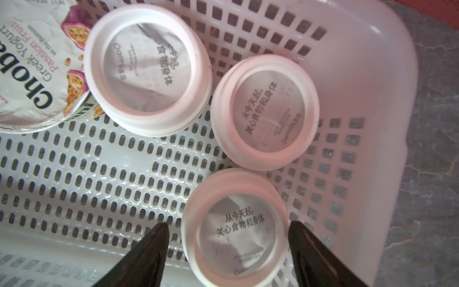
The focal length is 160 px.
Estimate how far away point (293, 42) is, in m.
0.107
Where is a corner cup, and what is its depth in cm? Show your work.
Position in the image: (265, 111)
Opposite edges: (218, 142), (312, 81)
Apparent size = √((312 − 218)² + (142 − 81)²) = 112 px
Physical size ≈ 6.9 cm
Depth = focal length × physical size ÷ apparent size = 160 × 6.9 ÷ 112 = 9.9 cm
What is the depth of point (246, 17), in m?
0.101
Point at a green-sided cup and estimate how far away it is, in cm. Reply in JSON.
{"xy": [40, 64], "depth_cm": 10.6}
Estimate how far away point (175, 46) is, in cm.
9.8
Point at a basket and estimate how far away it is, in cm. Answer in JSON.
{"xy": [387, 86], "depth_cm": 9.0}
